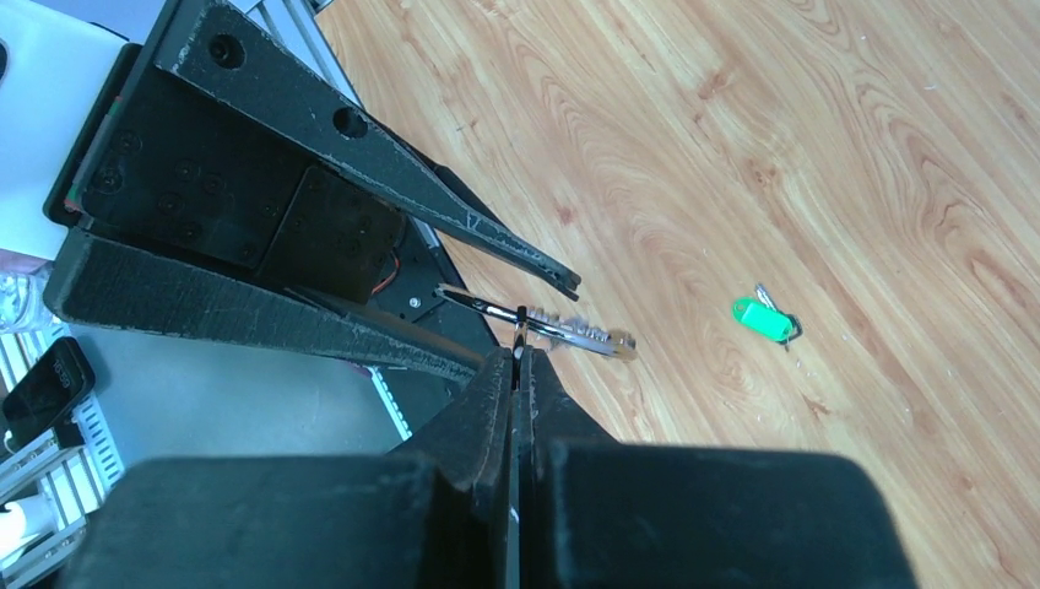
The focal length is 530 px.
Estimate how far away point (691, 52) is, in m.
0.461
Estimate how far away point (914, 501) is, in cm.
39.9
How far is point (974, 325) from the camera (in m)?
0.394
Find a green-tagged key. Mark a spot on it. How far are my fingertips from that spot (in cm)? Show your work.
Where the fingertips would meet: at (493, 355), depth ≈ 14.9 cm
Green-tagged key: at (762, 320), depth ≈ 42.9 cm
Forward = object depth - fingertip depth = 42.9 - 14.9 = 28.0 cm
Right of the fingertips ≈ 20.8 cm
Down from the fingertips ≈ 0.6 cm
Straight-line distance = sqrt(forward^2 + right^2 + down^2) = sqrt(28.0^2 + 20.8^2 + 0.6^2) = 34.9 cm
